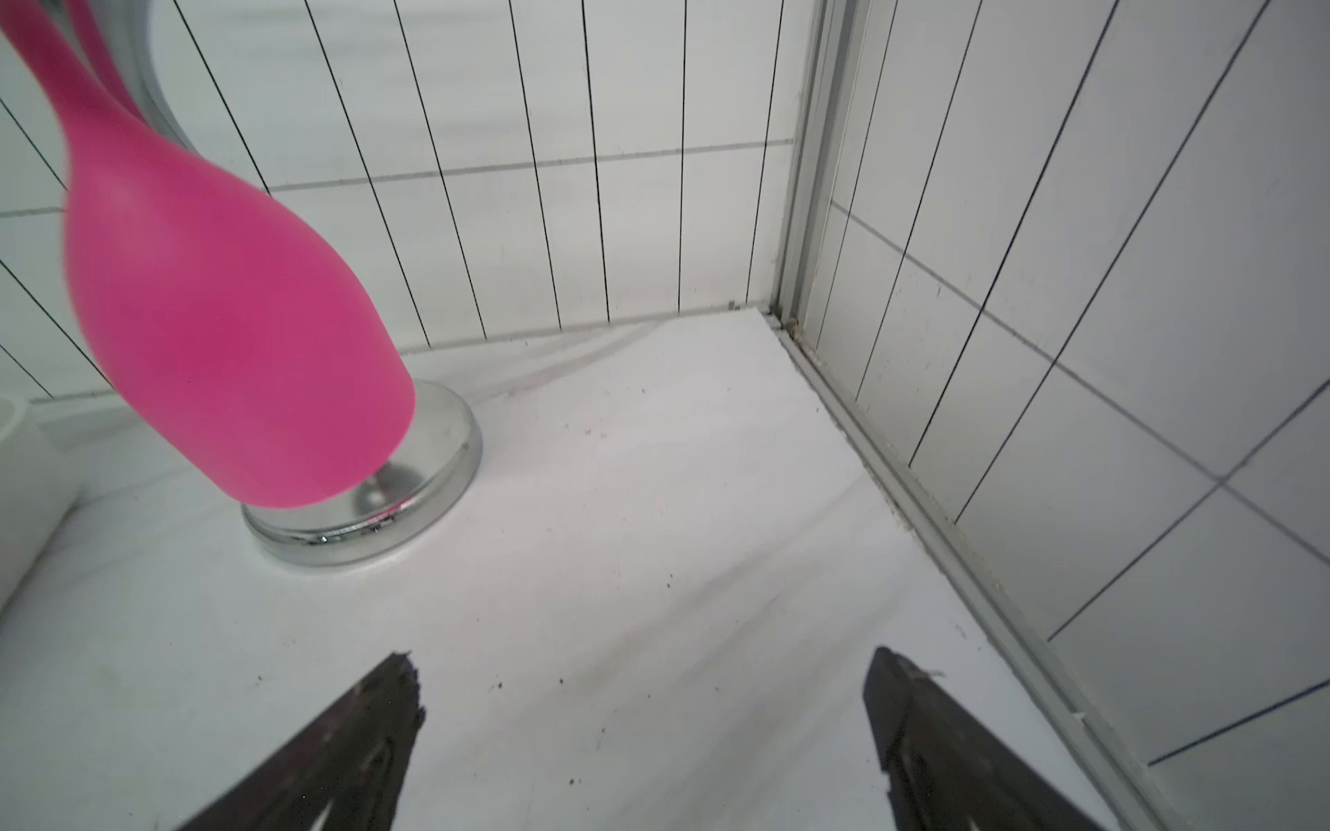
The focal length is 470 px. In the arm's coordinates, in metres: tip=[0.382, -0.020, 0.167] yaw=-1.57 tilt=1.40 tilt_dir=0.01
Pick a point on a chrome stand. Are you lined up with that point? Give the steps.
Chrome stand: pixel (431, 489)
Going straight down, the gripper lands: below the image
Error right in the image ≈ -0.142 m
Error up in the image ≈ 0.166 m
Image right, in the arm's axes = (cos(yaw), sin(yaw)) = (cos(-1.57), sin(-1.57)) = (0.001, -1.000)
Image up, in the arm's axes = (-sin(yaw), cos(yaw)) = (1.000, 0.001)
Move = error right × image right + error up × image up = -0.142 × (0.001, -1.000) + 0.166 × (1.000, 0.001) = (0.166, 0.142) m
New position = tip + move = (0.382, -0.020) + (0.166, 0.142) = (0.548, 0.122) m
Length of the move = √(0.166² + 0.142²) = 0.218 m
Lined up (within 0.02 m)? 0.218 ≥ 0.02, so no
